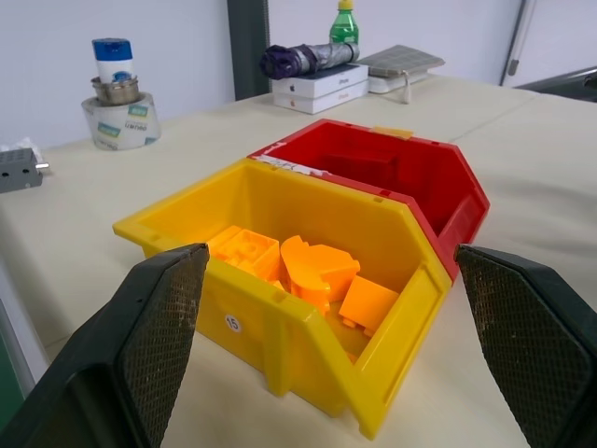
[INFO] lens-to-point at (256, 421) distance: 19.2 cm
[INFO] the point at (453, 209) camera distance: 31.1 cm
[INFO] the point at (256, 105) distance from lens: 69.5 cm
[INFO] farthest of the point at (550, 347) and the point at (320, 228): the point at (320, 228)
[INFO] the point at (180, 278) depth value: 8.3 cm
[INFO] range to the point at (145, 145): 53.0 cm
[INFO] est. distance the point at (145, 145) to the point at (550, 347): 55.3 cm
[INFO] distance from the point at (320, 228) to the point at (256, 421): 13.0 cm
